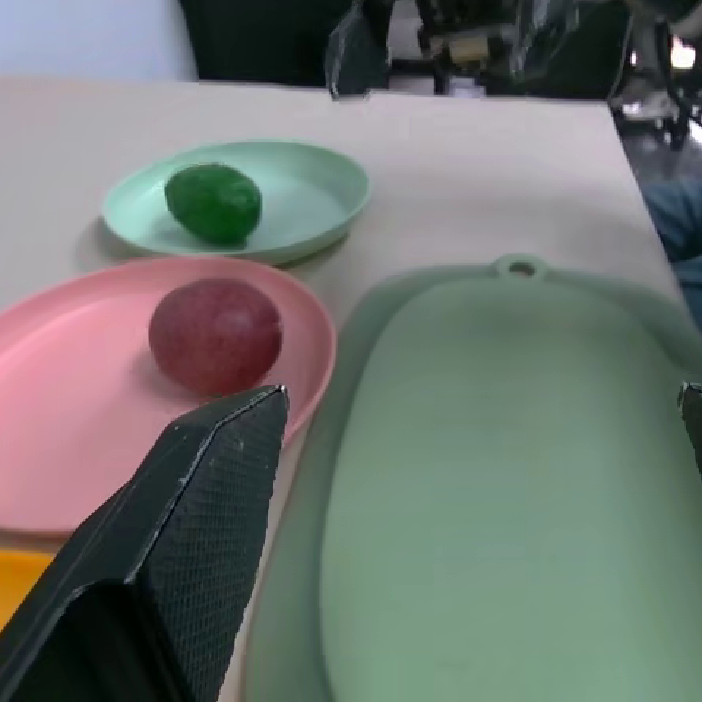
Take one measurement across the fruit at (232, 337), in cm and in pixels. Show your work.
Actual size ~ 6.1 cm
Edges: (148, 337), (281, 337)
Size in the image = 281 - 148 = 133 px
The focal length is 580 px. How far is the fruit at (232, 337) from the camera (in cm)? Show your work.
Depth = focal length * actual size / size in the image = 580 * 6.1 / 133 = 26.6 cm
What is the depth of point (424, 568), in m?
0.223
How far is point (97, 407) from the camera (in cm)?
28.1
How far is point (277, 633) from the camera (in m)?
0.204
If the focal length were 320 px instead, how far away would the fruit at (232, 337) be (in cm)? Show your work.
Depth = focal length * actual size / size in the image = 320 * 6.1 / 133 = 14.7 cm
